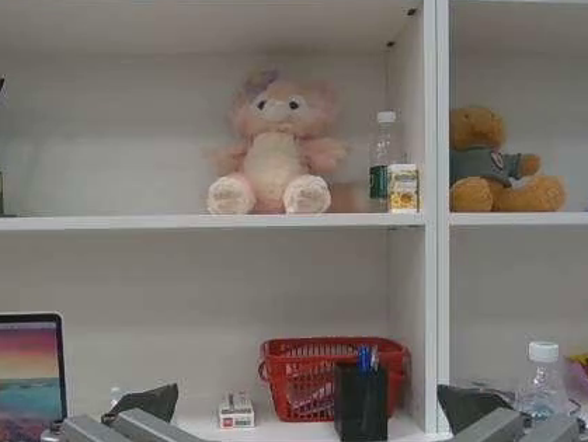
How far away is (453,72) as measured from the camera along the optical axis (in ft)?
3.620

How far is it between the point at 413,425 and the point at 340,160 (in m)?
0.455

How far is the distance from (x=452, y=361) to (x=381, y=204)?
1.256 feet

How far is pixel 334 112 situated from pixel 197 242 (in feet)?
1.152

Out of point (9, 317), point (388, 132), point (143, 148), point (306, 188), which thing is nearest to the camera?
point (9, 317)

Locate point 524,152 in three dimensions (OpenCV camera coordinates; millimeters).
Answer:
(457, -135, 1113)

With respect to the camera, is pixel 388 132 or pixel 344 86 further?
pixel 344 86

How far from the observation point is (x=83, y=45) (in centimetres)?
101.0

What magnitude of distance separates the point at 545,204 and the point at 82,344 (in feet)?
2.836

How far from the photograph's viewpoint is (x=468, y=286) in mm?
1096

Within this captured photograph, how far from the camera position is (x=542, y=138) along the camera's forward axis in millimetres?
1117

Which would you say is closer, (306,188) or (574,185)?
(306,188)

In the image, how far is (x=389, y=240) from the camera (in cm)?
107.4

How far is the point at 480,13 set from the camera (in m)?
0.914

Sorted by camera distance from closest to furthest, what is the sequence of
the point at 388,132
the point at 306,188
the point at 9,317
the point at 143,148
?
the point at 9,317, the point at 306,188, the point at 388,132, the point at 143,148

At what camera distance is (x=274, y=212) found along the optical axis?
0.930 metres

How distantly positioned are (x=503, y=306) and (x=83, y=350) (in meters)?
0.830

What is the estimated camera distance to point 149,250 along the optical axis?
1.045 meters

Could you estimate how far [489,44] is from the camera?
1.049 metres

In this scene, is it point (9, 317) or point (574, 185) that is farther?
point (574, 185)

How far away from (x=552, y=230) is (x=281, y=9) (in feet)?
2.227

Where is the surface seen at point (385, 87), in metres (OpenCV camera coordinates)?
(0.176, -0.257, 1.094)

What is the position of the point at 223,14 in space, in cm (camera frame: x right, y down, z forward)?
(-11.2, -32.5, 89.7)
